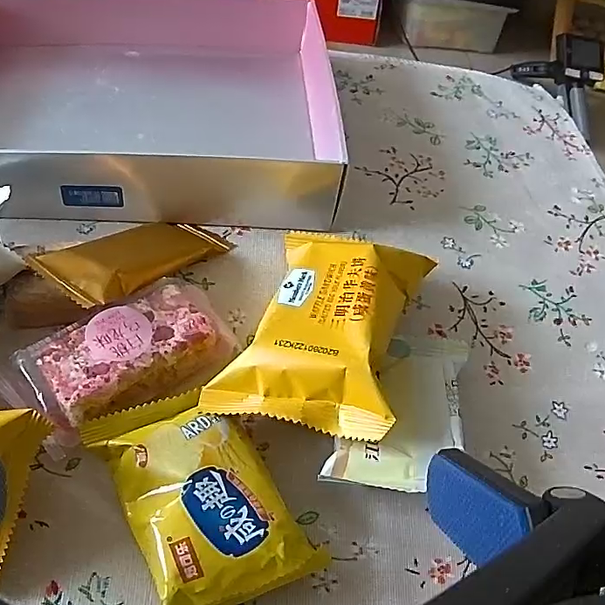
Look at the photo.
- Please work out how wide the yellow packet at column 209, row 520 is.
- about 5.3 centimetres
- Looking at this photo, what's the depth of the yellow packet at column 209, row 520?
- about 21.2 centimetres
- Quick one: depth of the pink box at column 141, row 106?
- about 40.4 centimetres
